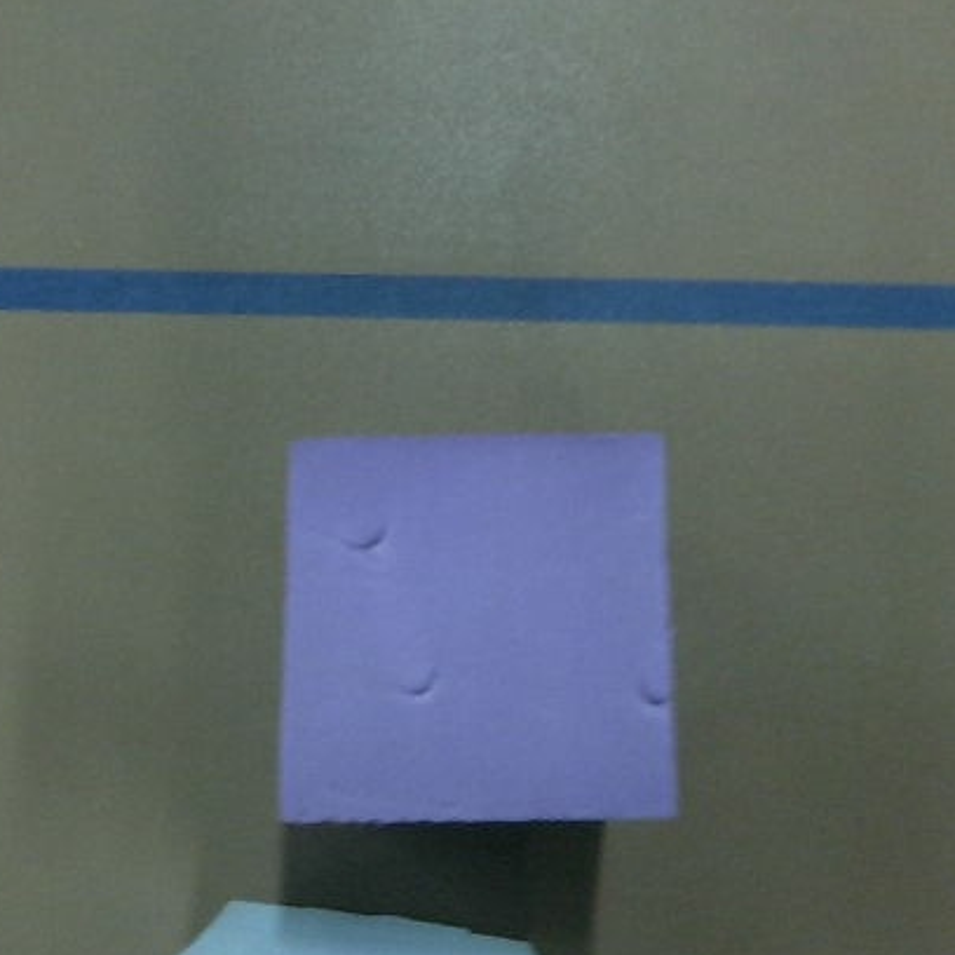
Input: Exceeds 90 mm in width: the purple block? (Y/N)
Output: N
